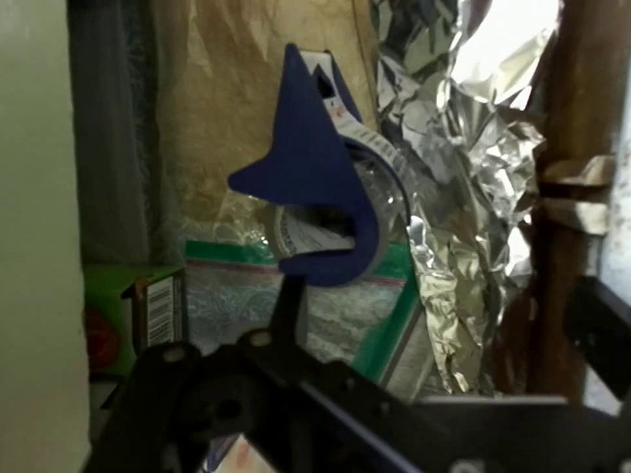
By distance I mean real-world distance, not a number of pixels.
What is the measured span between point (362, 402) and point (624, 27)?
0.138m

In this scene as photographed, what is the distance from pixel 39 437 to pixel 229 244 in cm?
12.6

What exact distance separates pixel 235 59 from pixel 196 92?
0.086ft

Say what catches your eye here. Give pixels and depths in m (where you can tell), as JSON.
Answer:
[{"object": "green box", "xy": [118, 309], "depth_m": 0.217}, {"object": "green-edged bag", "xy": [340, 315]}]

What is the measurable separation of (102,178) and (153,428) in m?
0.210

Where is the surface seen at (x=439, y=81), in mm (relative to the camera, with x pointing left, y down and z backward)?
(-54, -67, -206)

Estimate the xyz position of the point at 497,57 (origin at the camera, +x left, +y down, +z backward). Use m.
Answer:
(-0.074, -0.073, -0.193)

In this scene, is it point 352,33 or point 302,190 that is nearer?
point 302,190

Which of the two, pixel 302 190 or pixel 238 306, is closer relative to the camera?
pixel 302 190

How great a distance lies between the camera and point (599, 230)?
0.473 ft

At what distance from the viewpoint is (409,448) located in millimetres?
72

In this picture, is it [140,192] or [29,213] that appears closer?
[29,213]

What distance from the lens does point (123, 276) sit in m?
0.233

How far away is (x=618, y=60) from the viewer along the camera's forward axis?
14.3 centimetres

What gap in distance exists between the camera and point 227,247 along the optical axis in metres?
0.258

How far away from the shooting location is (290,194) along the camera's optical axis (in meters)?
0.180

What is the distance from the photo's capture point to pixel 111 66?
10.08 inches

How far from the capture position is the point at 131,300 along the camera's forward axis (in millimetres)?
220
